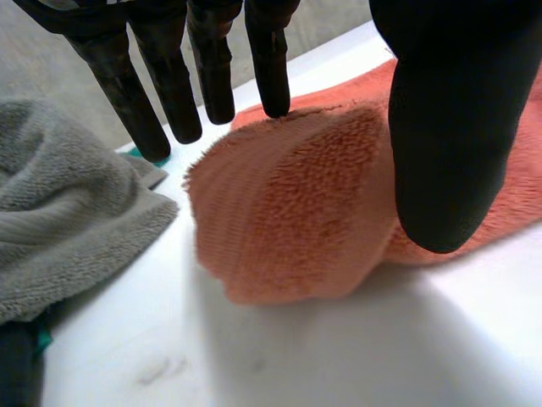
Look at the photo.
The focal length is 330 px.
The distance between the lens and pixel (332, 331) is 132 millimetres.
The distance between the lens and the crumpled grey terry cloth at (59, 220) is 218 millimetres.
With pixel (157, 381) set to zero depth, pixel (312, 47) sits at 510 millimetres.
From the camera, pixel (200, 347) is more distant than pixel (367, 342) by 29 millimetres.
